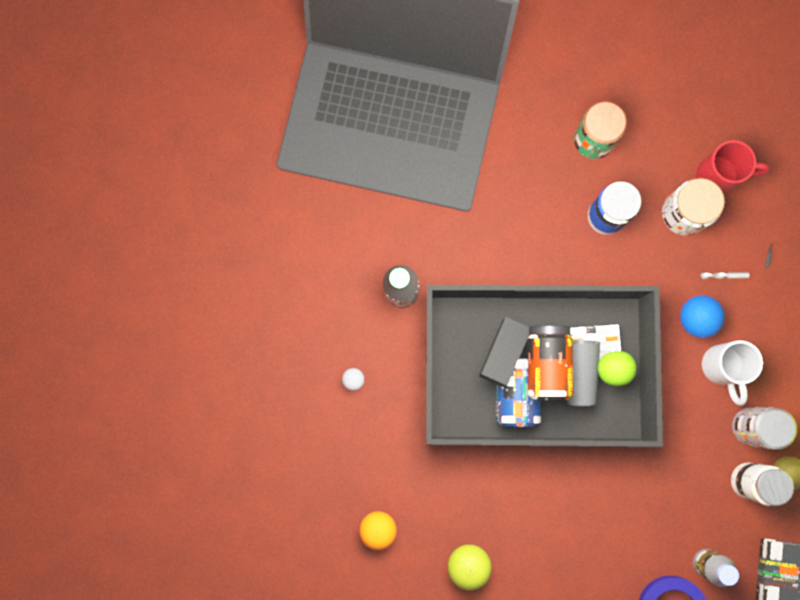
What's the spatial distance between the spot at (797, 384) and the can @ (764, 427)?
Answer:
0.17 metres
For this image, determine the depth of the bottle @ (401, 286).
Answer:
1.49 metres
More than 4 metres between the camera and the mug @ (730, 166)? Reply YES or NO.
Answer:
NO
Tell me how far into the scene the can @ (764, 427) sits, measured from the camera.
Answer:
1.51 metres
